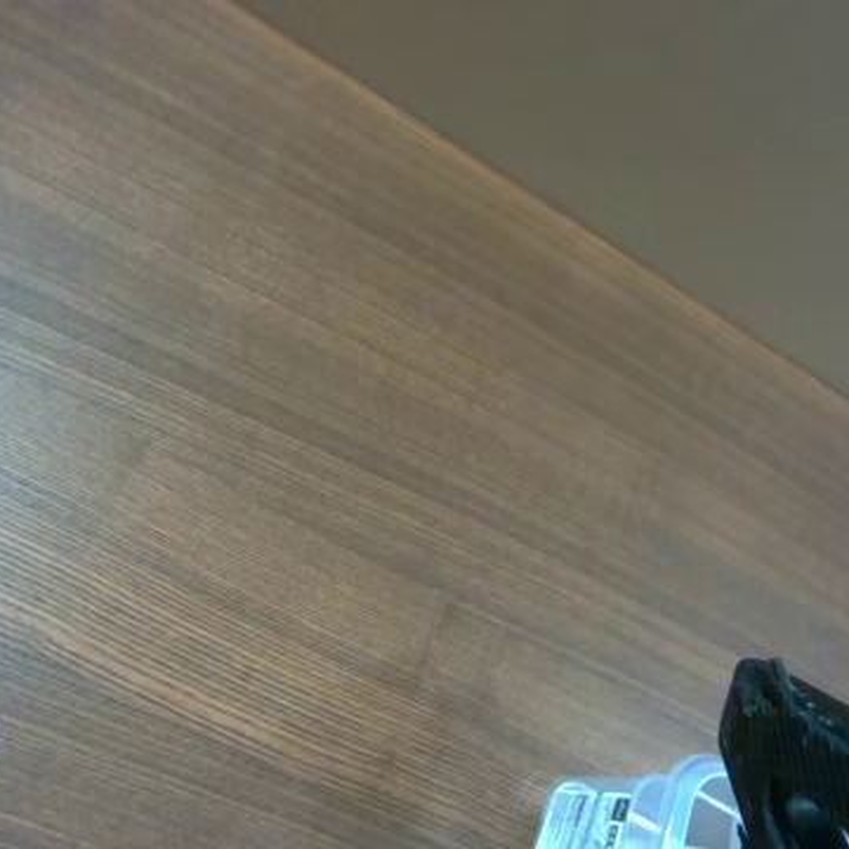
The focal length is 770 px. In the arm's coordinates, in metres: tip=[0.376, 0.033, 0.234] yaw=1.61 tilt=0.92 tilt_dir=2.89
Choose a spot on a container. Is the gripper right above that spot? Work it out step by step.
Container: pixel (654, 812)
Going straight down, the gripper lands at: (134, 735)
Gap right in the picture: about 0.183 m
Gap up in the picture: about -0.026 m
Picture right, in the arm's axes = (cos(yaw), sin(yaw)) = (cos(1.61), sin(1.61)) = (-0.039, 0.999)
Picture up, in the arm's axes = (-sin(yaw), cos(yaw)) = (-0.999, -0.039)
Move = gap right * picture right + gap up * picture up = 0.183 * (-0.039, 0.999) + (-0.026) * (-0.999, -0.039) = (0.019, 0.184) m
Target = tip + move = (0.376, 0.033) + (0.019, 0.184) = (0.395, 0.217) m
Distance to move = sqrt(0.019^2 + 0.184^2) = 0.185 m
Lined up (within 0.02 m)? 0.185 >= 0.02, so no
